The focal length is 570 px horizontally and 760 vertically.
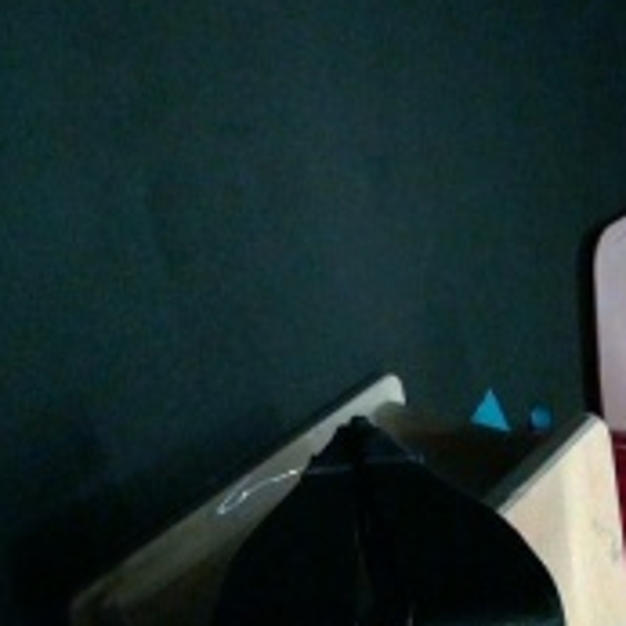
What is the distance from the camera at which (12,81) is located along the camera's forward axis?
17.5 cm

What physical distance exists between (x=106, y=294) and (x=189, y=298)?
28mm

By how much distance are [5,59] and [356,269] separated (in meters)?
0.133

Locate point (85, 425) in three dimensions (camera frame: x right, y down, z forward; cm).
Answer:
(-7.4, 2.8, 18.6)

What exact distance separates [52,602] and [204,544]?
49 mm

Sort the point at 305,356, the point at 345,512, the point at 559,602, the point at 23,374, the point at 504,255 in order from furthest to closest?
the point at 504,255 → the point at 305,356 → the point at 23,374 → the point at 345,512 → the point at 559,602

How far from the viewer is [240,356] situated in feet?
0.698

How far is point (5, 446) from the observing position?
175 millimetres

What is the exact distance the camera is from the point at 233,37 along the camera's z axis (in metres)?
0.209

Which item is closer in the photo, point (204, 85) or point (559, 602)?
point (559, 602)

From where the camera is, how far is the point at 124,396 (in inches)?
7.57

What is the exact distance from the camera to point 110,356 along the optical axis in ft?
0.622

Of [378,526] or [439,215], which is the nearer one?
[378,526]

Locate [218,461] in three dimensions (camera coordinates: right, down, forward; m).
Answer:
(-0.035, 0.041, 0.209)

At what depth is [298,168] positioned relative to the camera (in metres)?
0.223

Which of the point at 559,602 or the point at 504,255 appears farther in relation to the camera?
the point at 504,255

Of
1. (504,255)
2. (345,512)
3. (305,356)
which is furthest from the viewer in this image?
(504,255)

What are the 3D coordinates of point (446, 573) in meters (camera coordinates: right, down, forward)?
(0.019, 0.028, 0.077)

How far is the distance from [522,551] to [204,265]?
14.7 cm

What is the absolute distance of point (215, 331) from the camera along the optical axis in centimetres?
20.8

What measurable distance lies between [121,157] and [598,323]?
0.265 meters

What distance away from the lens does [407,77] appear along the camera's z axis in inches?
9.80

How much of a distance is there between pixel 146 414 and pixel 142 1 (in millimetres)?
103
